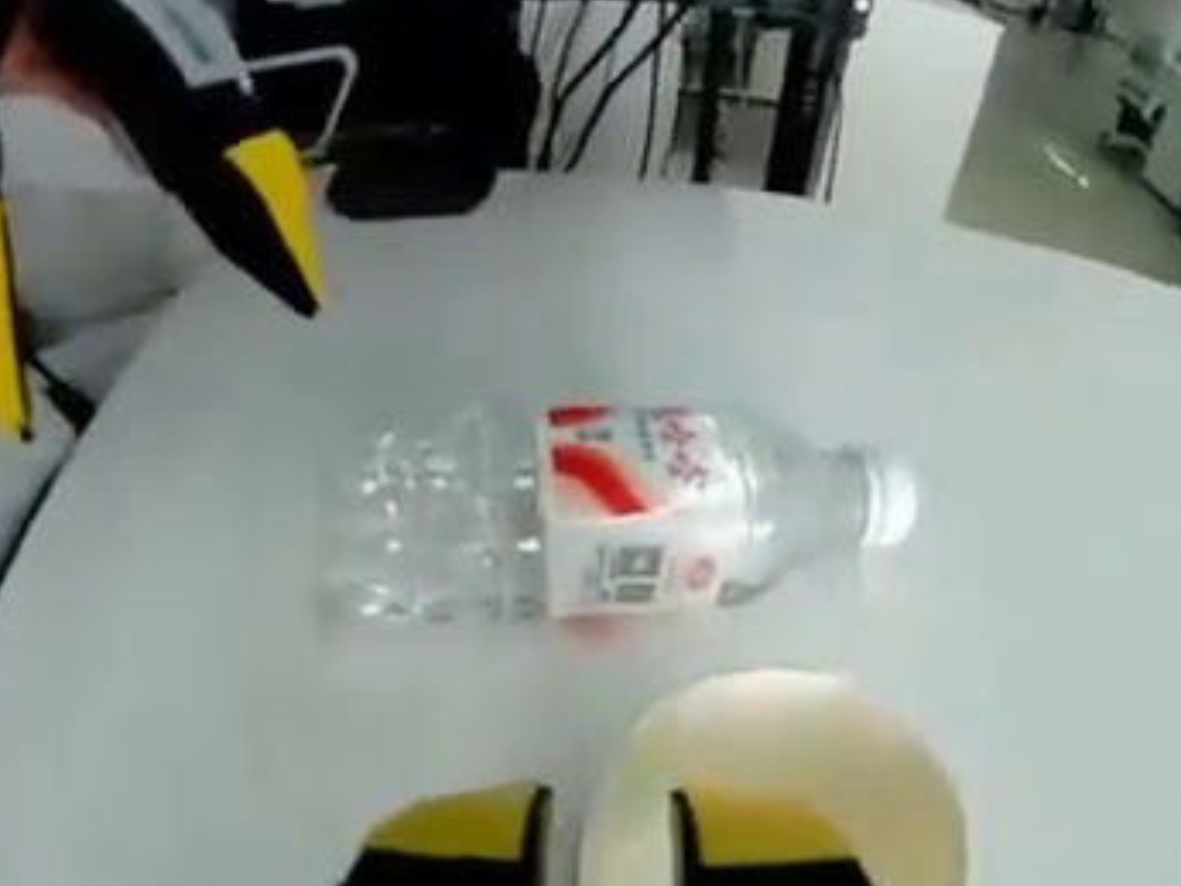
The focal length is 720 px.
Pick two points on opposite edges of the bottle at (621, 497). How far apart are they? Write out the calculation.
True size: about 5.7 cm
Edges: (621, 408), (621, 614)
Size in the image = 614 - 408 = 206 px
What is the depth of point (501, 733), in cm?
19.1
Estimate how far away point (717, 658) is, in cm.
21.1
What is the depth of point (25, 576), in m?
0.207
